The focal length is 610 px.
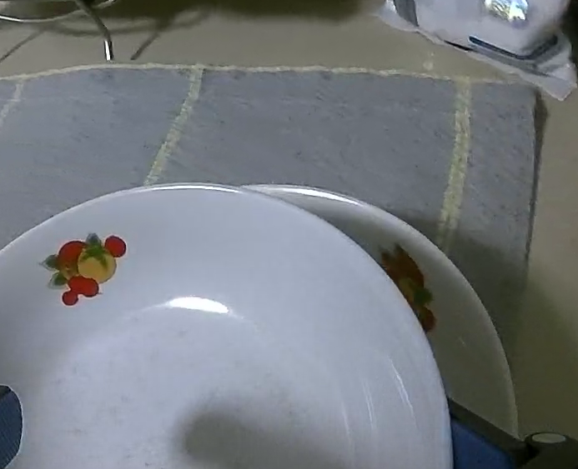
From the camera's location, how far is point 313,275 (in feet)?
0.521

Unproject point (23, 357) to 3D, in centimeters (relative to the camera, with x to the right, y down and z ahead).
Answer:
(-8.4, 4.0, 18.4)

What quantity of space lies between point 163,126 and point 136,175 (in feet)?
0.108

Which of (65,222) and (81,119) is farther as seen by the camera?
(81,119)

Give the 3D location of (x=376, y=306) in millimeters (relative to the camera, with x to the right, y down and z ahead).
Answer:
(20, 17, 142)

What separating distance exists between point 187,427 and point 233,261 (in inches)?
1.92

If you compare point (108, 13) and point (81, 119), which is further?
point (108, 13)

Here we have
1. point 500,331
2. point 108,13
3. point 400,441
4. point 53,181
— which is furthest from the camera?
point 108,13

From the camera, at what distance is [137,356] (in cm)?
18.2

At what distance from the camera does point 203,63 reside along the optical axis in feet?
1.135

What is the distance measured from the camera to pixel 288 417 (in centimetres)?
15.8

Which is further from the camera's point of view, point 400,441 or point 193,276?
point 193,276

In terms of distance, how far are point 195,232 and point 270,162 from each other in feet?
0.378

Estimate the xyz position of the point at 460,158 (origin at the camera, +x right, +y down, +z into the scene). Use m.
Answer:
(0.073, -0.032, 0.256)

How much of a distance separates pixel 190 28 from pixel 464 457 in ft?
1.078

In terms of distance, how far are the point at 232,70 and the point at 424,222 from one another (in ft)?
0.483

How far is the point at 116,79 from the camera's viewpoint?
1.184 feet

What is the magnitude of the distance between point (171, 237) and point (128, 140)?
0.165 meters

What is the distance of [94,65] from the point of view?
36.4 cm

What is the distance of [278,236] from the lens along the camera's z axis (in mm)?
165

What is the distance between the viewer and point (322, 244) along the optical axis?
15.6cm

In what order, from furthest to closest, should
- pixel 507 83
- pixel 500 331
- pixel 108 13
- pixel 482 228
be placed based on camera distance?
pixel 108 13 > pixel 507 83 > pixel 482 228 > pixel 500 331

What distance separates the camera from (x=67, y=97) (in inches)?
14.47
